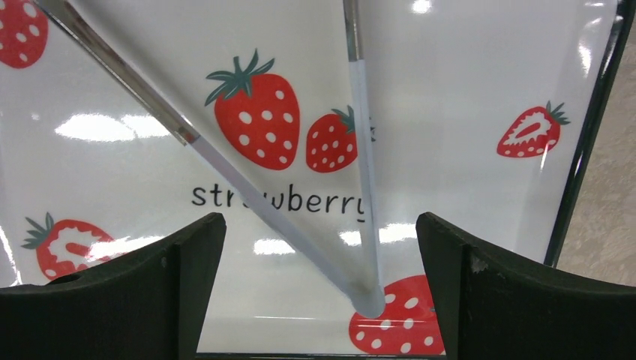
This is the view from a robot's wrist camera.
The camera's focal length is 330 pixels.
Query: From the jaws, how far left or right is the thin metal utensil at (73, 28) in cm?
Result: From here, 12.5 centimetres left.
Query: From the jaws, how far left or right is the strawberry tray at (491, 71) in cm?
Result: From here, 10.0 centimetres right.
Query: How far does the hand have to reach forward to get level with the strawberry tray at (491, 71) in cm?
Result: The strawberry tray at (491, 71): 8.8 centimetres.
